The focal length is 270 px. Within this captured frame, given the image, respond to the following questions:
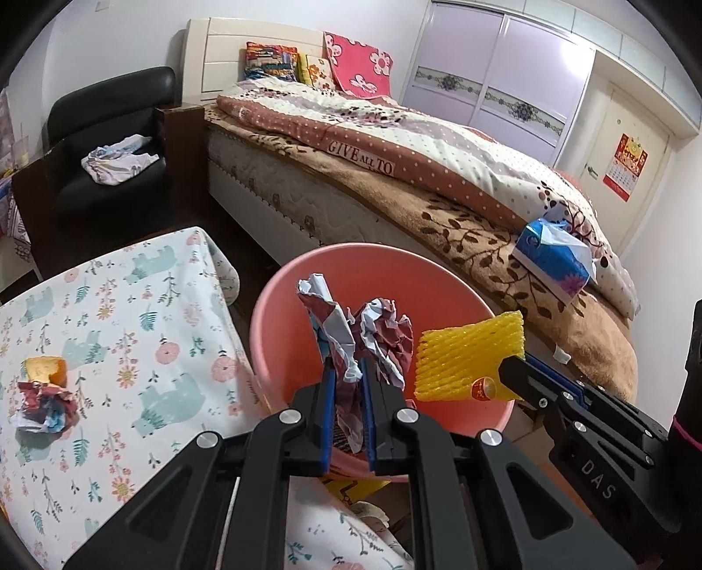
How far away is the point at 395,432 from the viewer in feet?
0.242

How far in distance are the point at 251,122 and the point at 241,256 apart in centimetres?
50.3

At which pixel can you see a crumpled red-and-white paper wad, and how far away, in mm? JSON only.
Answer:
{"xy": [373, 334], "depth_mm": 132}

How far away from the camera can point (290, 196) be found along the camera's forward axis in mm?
663

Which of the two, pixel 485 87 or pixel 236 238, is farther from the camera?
pixel 485 87

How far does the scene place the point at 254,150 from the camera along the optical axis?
707mm

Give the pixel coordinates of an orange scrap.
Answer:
(46,369)

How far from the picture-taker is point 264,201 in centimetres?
77.2

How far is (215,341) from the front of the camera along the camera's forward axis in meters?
0.193

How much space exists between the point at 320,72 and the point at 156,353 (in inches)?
78.03

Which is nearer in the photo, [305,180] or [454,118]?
[305,180]

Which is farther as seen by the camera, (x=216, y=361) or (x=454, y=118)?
(x=454, y=118)

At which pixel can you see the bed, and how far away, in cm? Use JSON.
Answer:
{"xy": [351, 176], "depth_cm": 50.9}

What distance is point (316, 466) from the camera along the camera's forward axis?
6.4 centimetres

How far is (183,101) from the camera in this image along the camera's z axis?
101.0cm

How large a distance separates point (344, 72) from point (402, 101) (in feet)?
3.804

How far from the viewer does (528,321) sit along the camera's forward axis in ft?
1.144

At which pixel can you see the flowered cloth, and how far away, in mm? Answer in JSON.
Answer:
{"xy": [132, 308], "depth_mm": 196}

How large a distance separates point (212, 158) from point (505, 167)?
1.069 m

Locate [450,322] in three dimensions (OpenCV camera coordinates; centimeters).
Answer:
(11.0, 2.7, 27.7)

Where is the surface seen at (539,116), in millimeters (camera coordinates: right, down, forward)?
(1650, -1574, 1501)
